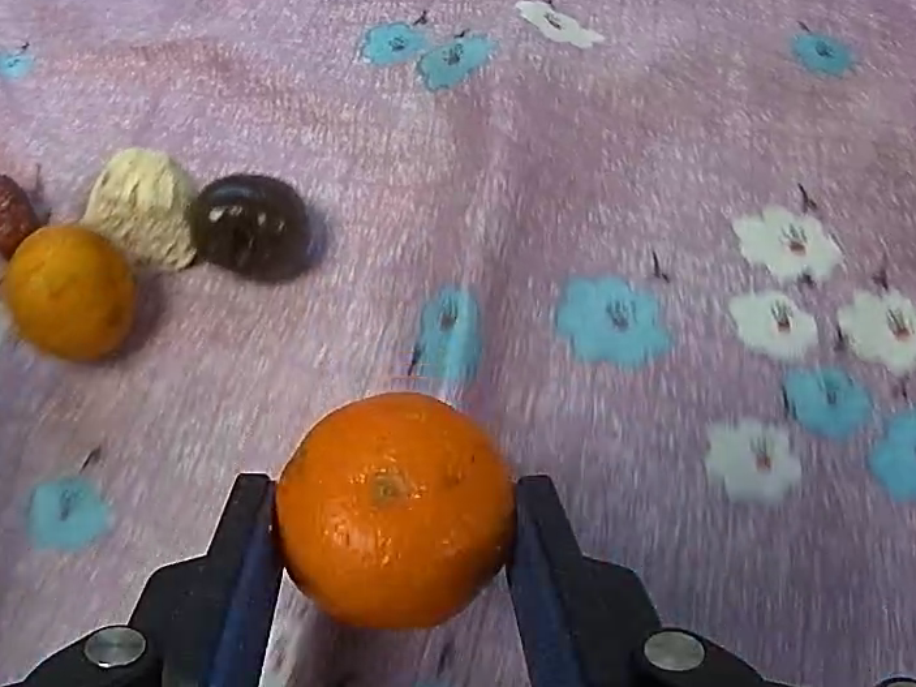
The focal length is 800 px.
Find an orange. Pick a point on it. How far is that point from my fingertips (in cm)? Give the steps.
Where the fingertips would meet: at (391, 510), depth ≈ 12.9 cm
Orange: at (395, 510), depth ≈ 10.2 cm
Forward = object depth − fingertip depth = 10.2 − 12.9 = -2.7 cm
Right of the fingertips ≈ 0.0 cm
Down from the fingertips ≈ -0.8 cm
Total distance = √(forward² + right² + down²) = √((-2.7)² + 0.0² + (-0.8)²) = 2.8 cm
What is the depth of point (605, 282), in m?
0.177
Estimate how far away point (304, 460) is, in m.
0.112
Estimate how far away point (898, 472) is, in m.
0.140
